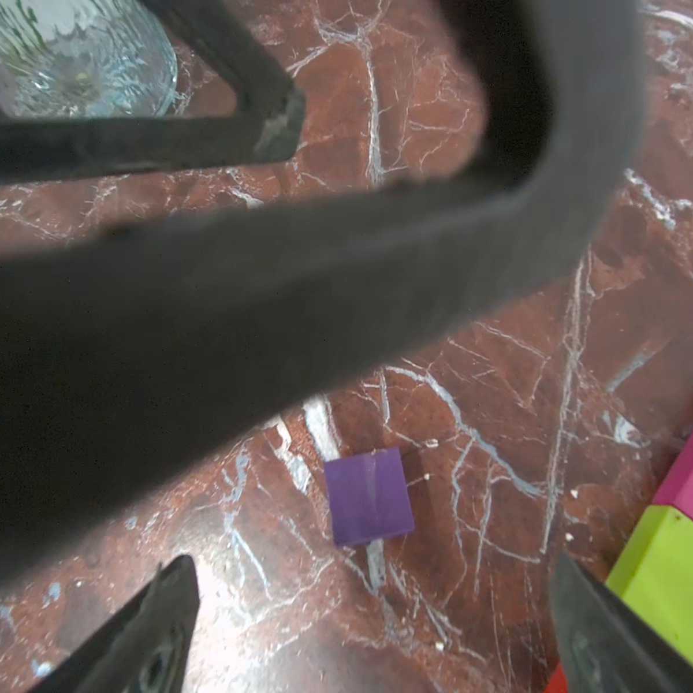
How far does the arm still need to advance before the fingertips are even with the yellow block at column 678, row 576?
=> 0.023 m
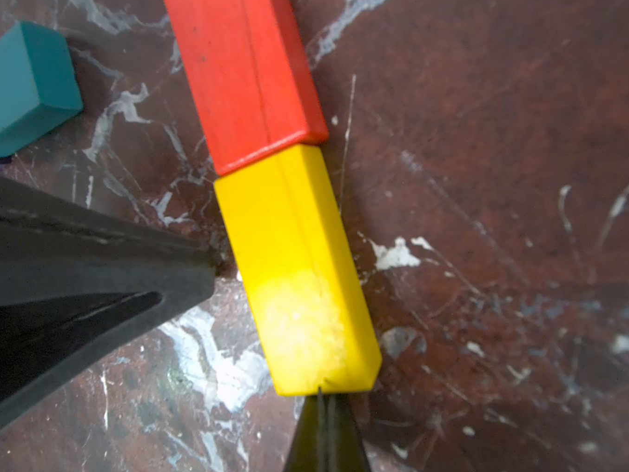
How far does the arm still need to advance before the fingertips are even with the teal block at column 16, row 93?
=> 0.057 m
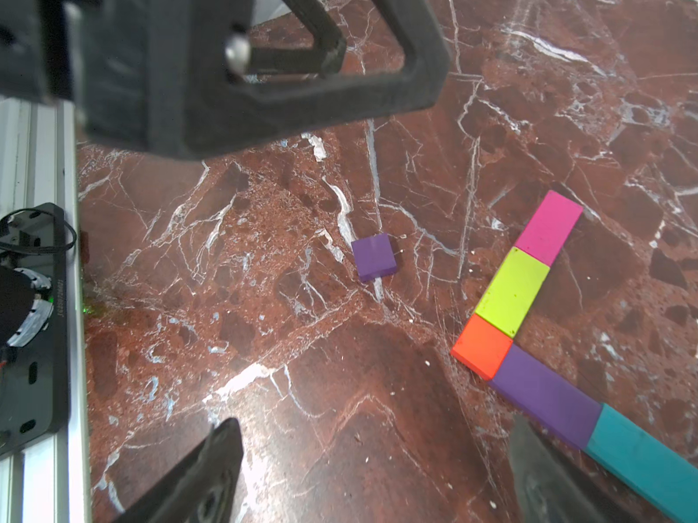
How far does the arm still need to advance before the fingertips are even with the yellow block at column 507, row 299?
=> 0.116 m
